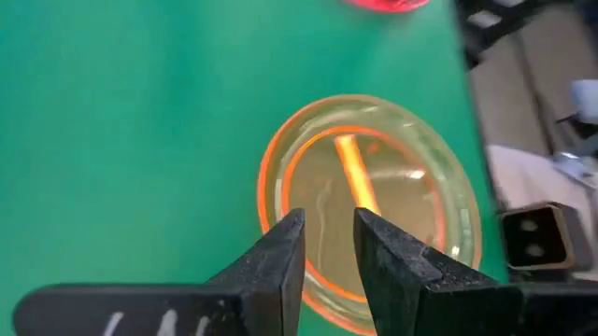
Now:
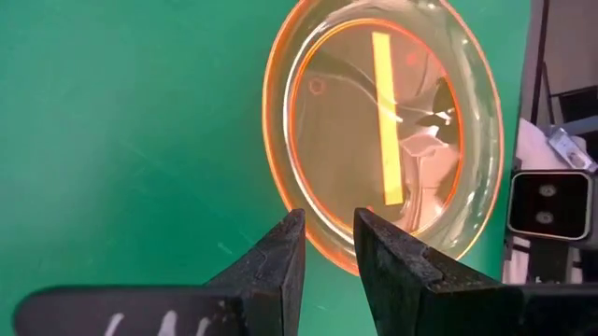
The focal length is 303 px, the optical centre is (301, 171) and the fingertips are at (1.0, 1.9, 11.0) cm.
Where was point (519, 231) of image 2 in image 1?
[517, 268]
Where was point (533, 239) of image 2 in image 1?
[531, 273]
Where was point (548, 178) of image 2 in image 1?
[526, 215]
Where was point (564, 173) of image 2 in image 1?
[537, 208]
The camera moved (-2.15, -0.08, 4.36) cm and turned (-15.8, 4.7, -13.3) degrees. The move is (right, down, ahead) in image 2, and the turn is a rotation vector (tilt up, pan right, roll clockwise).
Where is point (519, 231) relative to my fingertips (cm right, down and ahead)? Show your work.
Same point in image 1: (517, 268)
Lens distortion: small
Corrected for the turn = (517, 268) rotated by (15.8, -4.7, 13.3) degrees = (454, 218)
Parallax in x = 454 - 519 = -65 px
Pixels from centre = 454 - 301 = 153 px
Depth = (focal length * move right - pixels from centre * move ahead) / parallax = (303 * (-2.15) - 153 * 4.36) / (-65) = (-651.45 - 667.08) / (-65) = -1318.53 / (-65) = 20.3 cm
Right of the camera: about 14.8 cm
Down from the camera: about 4.1 cm
Offset = (right, down, depth) - fingertips = (14.8, 4.1, 20.3) - (1.0, 1.9, 11.0) = (13.8, 2.2, 9.3) cm
Would closing now pinch that exact spot? no
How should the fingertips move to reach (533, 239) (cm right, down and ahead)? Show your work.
Same point in image 1: (531, 273)
Lens distortion: small
Corrected for the turn = (531, 273) rotated by (15.8, -4.7, 13.3) degrees = (464, 225)
Parallax in x = 464 - 533 = -69 px
Pixels from centre = 464 - 301 = 163 px
Depth = (focal length * move right - pixels from centre * move ahead) / parallax = (303 * (-2.15) - 163 * 4.36) / (-69) = (-651.45 - 710.68) / (-69) = -1362.13 / (-69) = 19.7 cm
Right of the camera: about 15.3 cm
Down from the camera: about 4.5 cm
Offset = (right, down, depth) - fingertips = (15.3, 4.5, 19.7) - (1.0, 1.9, 11.0) = (14.3, 2.6, 8.7) cm
Would closing now pinch that exact spot? no
